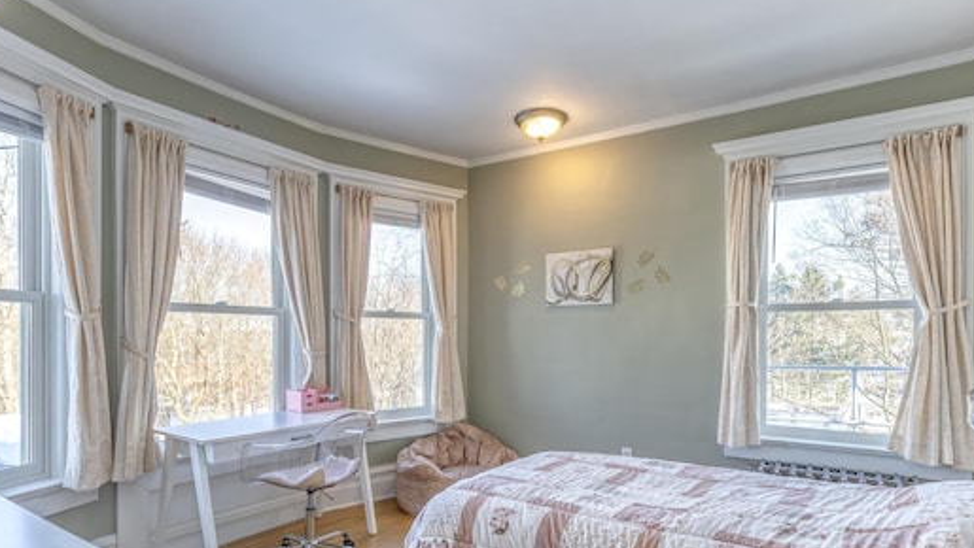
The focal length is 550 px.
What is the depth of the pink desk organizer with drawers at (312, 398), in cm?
348.0
